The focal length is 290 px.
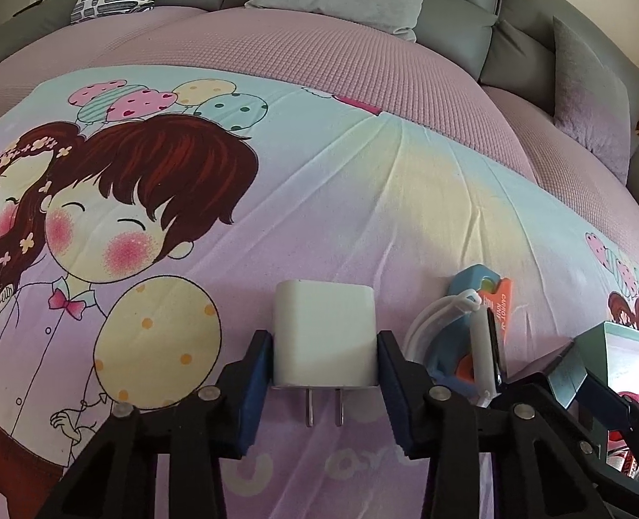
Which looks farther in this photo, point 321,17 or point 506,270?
point 321,17

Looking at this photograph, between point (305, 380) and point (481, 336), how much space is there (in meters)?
0.070

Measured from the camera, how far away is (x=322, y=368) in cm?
10.2

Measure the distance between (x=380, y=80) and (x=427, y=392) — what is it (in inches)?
14.51

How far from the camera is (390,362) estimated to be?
95 millimetres

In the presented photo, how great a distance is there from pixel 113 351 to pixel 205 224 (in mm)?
79

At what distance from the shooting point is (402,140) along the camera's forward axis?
22.9 centimetres

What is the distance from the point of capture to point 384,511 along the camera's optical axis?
0.296 ft

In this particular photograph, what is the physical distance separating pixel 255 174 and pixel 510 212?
20.9 centimetres

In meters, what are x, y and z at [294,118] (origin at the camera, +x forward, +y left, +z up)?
(0.214, 0.020, 0.111)

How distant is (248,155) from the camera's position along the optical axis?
17.8cm

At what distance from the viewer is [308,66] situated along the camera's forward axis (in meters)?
0.308

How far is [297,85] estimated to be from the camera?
26.0 cm

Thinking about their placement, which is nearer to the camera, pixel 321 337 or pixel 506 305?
pixel 321 337

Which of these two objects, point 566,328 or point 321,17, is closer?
point 566,328

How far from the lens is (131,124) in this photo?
0.570 feet

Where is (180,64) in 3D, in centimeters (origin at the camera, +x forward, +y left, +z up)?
(27.6, 17.2, 24.2)

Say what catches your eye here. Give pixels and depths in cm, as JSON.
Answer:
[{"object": "white plug-in charger", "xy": [325, 332], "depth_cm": 10.7}]
